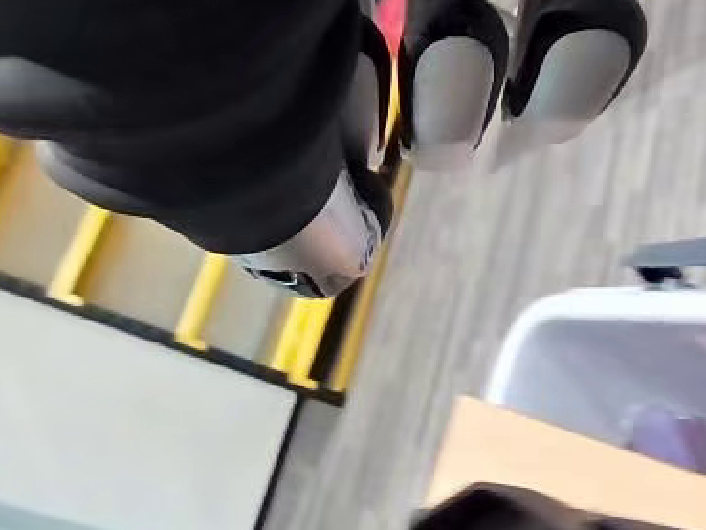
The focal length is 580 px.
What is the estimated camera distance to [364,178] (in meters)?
0.121

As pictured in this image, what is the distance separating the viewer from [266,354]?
7.110 feet

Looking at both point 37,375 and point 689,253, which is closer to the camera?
point 689,253

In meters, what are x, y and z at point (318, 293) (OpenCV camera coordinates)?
(-0.008, 0.006, 0.132)

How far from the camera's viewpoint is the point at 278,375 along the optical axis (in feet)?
6.361

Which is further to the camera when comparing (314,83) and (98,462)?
(98,462)

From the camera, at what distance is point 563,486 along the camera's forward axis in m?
0.217

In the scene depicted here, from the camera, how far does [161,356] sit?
2.211m

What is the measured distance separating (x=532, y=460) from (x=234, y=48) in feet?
0.728

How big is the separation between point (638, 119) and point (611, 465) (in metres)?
1.072

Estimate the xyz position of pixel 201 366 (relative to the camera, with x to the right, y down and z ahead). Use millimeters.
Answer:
(-579, 386, 2262)

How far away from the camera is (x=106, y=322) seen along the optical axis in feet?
6.548

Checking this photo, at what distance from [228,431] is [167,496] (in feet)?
0.995

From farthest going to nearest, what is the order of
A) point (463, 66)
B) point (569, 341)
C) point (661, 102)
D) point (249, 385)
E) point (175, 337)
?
point (249, 385), point (175, 337), point (661, 102), point (569, 341), point (463, 66)

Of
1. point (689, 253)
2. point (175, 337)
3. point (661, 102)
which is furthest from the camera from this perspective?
point (175, 337)

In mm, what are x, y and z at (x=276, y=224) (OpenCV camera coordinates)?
(-13, -7, 98)

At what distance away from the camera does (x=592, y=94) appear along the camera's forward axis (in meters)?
0.119

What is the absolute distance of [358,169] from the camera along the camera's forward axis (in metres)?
0.119

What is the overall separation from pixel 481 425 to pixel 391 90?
7.98 inches

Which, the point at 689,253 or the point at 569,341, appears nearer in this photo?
the point at 689,253

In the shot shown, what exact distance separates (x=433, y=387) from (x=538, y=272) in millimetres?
435

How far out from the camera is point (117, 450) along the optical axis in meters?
2.132
